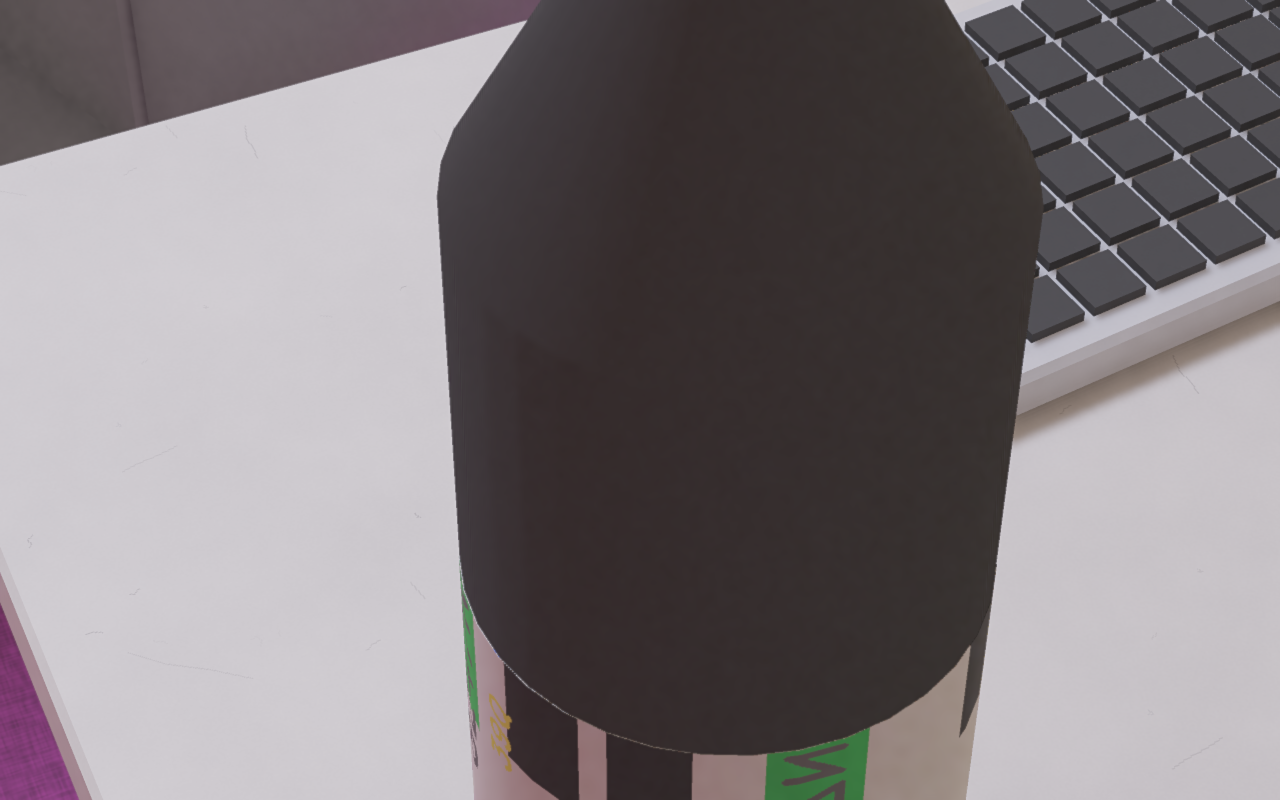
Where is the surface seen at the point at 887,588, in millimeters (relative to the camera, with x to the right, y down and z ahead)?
(36, 28, 427)

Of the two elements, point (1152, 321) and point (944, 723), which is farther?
point (1152, 321)

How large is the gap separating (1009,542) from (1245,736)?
0.246 feet

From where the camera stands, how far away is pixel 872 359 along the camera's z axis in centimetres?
39.2

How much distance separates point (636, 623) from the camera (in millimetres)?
428

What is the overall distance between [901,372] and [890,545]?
0.116ft

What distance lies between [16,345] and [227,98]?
881 mm

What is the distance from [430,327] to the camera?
73.8 centimetres

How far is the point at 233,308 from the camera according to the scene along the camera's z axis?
743 mm

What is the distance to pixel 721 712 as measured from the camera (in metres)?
0.44

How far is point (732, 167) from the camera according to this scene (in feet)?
1.25

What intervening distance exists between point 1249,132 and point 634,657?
38.6cm

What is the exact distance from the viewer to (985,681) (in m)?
0.66

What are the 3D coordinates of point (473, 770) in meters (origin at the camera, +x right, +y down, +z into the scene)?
(-0.029, 0.065, 0.509)

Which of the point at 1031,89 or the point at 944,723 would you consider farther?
the point at 1031,89

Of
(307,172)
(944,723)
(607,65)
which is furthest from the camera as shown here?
(307,172)

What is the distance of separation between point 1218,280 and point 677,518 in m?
0.35

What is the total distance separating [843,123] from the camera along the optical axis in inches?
15.06

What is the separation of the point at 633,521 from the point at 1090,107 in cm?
39.3

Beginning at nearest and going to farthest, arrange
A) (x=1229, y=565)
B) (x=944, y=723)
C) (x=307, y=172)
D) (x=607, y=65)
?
1. (x=607, y=65)
2. (x=944, y=723)
3. (x=1229, y=565)
4. (x=307, y=172)

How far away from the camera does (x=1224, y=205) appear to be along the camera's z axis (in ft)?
2.45

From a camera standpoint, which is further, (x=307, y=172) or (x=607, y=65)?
(x=307, y=172)

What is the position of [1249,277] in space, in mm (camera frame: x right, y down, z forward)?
(154, -31, 731)
